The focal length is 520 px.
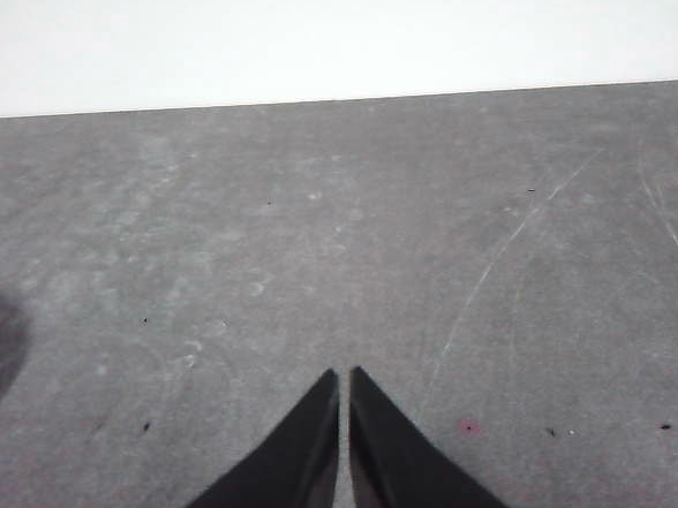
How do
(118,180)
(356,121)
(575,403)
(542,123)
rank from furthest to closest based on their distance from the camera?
(356,121)
(542,123)
(118,180)
(575,403)

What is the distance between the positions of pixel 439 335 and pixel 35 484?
21.6 centimetres

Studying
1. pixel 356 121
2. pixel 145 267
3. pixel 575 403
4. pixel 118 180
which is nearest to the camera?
pixel 575 403

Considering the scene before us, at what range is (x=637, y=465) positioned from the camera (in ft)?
0.740

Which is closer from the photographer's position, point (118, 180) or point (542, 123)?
point (118, 180)

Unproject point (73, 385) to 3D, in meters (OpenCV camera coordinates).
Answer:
(-0.146, 0.072, 0.286)

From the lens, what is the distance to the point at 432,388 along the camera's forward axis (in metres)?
0.269

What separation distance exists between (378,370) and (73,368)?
0.571 feet

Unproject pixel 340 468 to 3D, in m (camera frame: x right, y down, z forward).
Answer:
(0.001, 0.096, 0.232)

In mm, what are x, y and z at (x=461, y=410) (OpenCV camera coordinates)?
(61, 78, 257)

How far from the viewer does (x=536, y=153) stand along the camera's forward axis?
20.34 inches

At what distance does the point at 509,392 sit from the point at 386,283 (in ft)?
0.369

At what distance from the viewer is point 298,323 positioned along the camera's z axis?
0.321 m

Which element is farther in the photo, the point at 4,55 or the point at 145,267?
the point at 4,55

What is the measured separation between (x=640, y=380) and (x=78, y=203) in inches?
18.28

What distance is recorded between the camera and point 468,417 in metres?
0.253

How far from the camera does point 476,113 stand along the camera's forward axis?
2.056 ft

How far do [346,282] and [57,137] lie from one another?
1.582 ft

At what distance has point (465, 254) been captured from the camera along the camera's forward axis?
375 mm

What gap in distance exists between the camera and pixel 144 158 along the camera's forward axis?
0.571 meters

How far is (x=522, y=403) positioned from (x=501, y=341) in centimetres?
4.6

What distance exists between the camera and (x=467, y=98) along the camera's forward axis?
2.218 ft

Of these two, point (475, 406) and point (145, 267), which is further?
point (145, 267)
